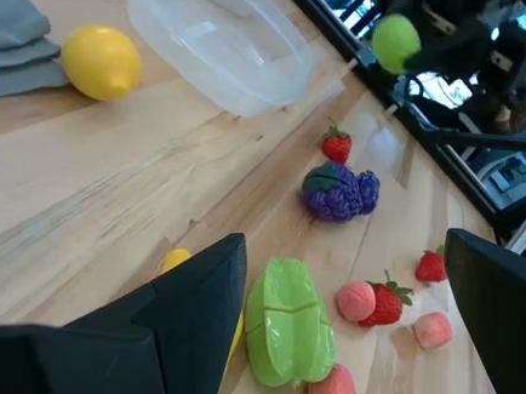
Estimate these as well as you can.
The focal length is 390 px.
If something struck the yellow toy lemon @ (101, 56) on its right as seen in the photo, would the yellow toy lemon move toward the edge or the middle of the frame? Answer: the edge
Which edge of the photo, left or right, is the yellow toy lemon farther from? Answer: right
